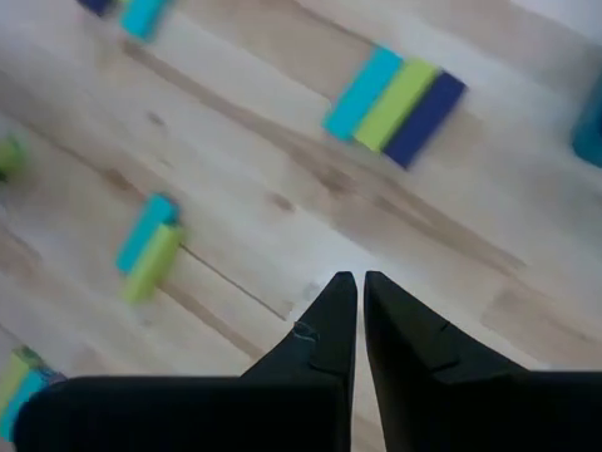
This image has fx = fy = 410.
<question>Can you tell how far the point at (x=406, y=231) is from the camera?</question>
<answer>About 31.9 cm</answer>
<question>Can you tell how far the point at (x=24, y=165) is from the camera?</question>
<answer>About 41.8 cm</answer>
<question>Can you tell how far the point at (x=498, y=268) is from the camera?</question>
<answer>About 30.0 cm</answer>
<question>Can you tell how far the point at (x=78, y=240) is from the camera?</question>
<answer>About 40.1 cm</answer>
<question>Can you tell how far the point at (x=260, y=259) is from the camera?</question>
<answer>About 35.2 cm</answer>
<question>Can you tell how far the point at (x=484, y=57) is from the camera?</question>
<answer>About 30.1 cm</answer>
